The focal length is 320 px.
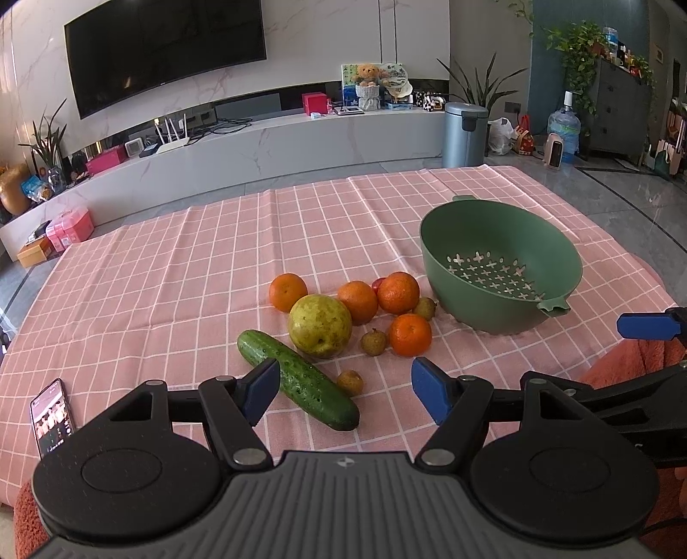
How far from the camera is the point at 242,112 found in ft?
5.49

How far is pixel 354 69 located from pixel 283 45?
1.496ft

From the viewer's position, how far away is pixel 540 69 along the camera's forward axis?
1.72m

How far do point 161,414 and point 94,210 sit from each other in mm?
2135

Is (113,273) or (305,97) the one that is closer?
(113,273)

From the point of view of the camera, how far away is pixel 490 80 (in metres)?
1.73

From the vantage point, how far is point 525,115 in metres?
1.89

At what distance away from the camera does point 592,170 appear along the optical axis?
183.8cm

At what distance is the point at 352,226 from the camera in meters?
0.50

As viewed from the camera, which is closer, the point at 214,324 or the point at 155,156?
the point at 214,324

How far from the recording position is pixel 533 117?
78.57 inches

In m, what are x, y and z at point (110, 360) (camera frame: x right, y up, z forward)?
(-0.295, -0.092, 0.316)

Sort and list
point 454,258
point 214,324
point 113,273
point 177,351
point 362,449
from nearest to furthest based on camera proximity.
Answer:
point 362,449
point 177,351
point 214,324
point 454,258
point 113,273

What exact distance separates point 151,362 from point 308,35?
6.206ft

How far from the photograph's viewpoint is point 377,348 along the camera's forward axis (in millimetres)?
306

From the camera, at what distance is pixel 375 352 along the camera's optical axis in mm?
308

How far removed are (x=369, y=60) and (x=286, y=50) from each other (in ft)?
1.67

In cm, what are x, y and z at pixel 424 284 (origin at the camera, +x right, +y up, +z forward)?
(9.8, 0.3, 38.8)

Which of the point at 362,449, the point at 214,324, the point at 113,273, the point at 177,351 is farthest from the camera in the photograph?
the point at 113,273

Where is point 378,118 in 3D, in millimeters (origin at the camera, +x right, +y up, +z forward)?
(186, 948, 1625)

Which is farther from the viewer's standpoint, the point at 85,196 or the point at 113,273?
the point at 85,196

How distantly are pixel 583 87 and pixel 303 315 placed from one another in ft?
9.37

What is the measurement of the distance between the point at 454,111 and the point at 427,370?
5.585 feet
